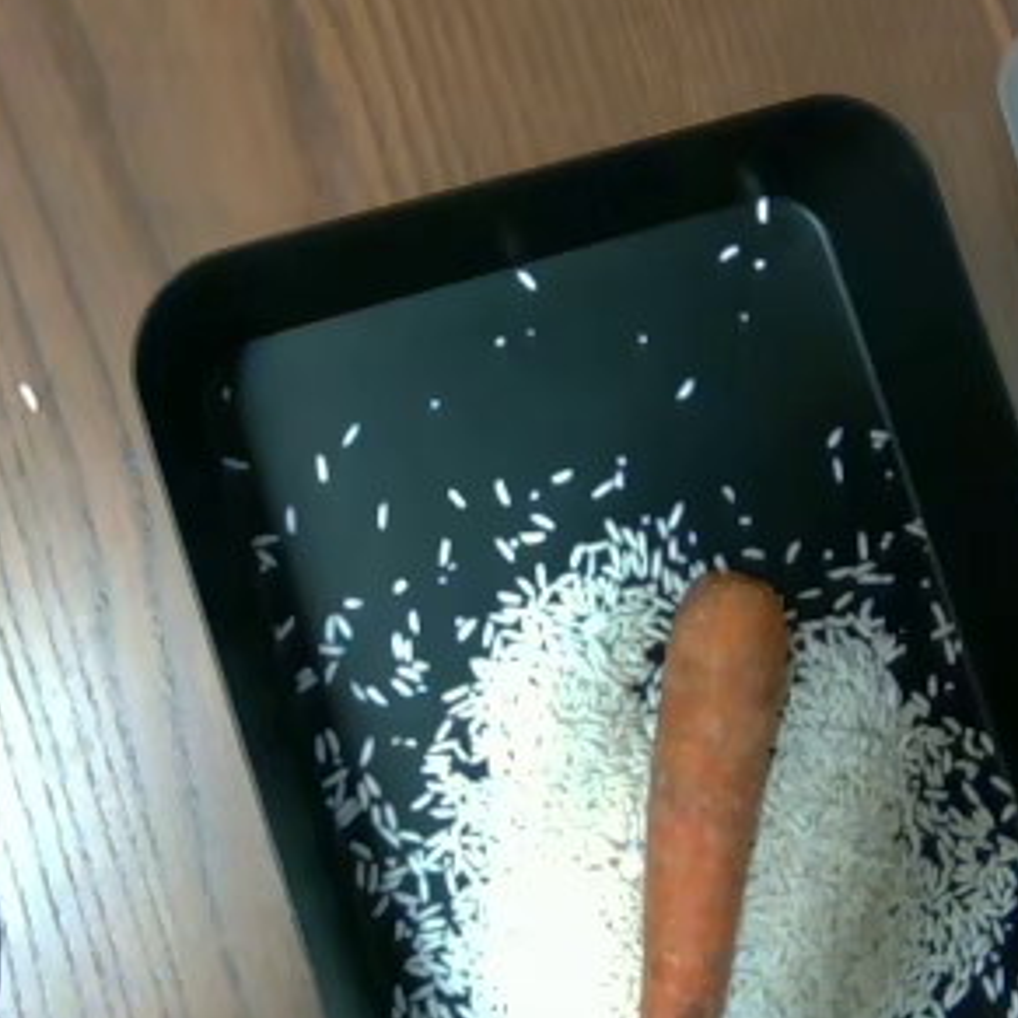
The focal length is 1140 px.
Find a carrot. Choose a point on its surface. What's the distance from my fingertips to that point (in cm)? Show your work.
Where the fingertips would meet: pixel (504, 895), depth ≈ 9.5 cm
Carrot: pixel (715, 806), depth ≈ 25.8 cm
Forward = object depth − fingertip depth = 25.8 − 9.5 = 16.3 cm
Right of the fingertips ≈ 4.6 cm
Down from the fingertips ≈ 3.7 cm
Distance = √(forward² + right² + down²) = √(16.3² + 4.6² + 3.7²) = 17.3 cm
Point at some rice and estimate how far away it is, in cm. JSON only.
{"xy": [526, 792], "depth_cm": 27.5}
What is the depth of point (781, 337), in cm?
29.5
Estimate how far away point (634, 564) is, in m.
0.284
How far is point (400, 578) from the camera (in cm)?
27.7
